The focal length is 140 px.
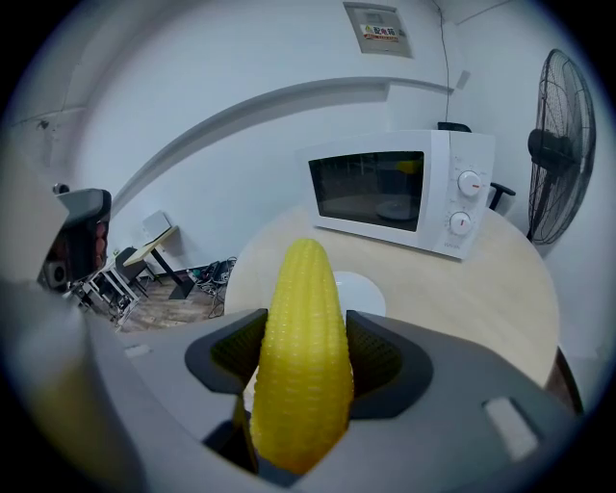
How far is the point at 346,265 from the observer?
1.065 feet

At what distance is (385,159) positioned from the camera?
0.239 m

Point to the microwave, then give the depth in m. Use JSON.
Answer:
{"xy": [404, 188], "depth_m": 0.248}

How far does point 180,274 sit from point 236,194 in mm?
1536

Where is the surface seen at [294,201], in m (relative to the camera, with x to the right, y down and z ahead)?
(-0.126, -0.367, 1.295)

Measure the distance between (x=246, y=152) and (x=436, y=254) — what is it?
1.369m

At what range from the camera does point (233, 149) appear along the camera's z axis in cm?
103.5

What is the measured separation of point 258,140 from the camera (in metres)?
1.004

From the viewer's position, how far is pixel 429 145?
0.569 feet

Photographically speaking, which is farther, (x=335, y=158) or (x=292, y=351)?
(x=335, y=158)

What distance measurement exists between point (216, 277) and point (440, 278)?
5.750ft

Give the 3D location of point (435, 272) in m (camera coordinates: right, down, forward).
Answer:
(0.263, 0.062, 0.240)

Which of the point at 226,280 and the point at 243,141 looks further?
the point at 226,280

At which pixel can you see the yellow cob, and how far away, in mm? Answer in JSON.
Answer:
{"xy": [300, 355], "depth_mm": 60}

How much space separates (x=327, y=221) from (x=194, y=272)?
1959mm

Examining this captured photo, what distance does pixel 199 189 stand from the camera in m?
1.203

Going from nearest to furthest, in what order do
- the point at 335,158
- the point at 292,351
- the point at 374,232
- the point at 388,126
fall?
the point at 292,351, the point at 335,158, the point at 374,232, the point at 388,126

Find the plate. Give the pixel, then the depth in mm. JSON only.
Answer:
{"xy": [371, 290], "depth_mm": 244}

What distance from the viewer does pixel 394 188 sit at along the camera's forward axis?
0.263m

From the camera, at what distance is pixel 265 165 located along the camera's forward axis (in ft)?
3.662
